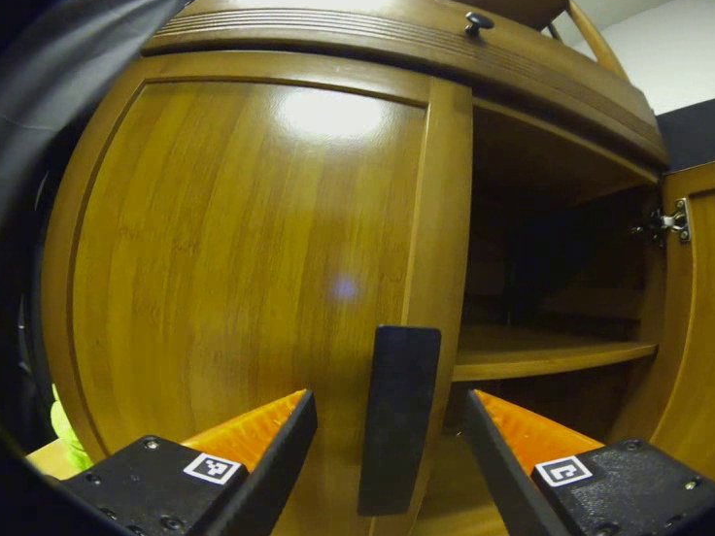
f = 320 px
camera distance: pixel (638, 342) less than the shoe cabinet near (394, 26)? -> no
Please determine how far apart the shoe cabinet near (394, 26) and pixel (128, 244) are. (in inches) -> approx 9.6 in
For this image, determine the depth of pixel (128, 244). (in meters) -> I'd say 0.136 m.
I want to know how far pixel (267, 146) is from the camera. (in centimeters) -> Looks like 15.0 cm.
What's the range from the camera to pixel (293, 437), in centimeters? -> Estimated at 11.0 cm.
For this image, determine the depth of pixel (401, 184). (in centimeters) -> 15.8 cm, roughly.
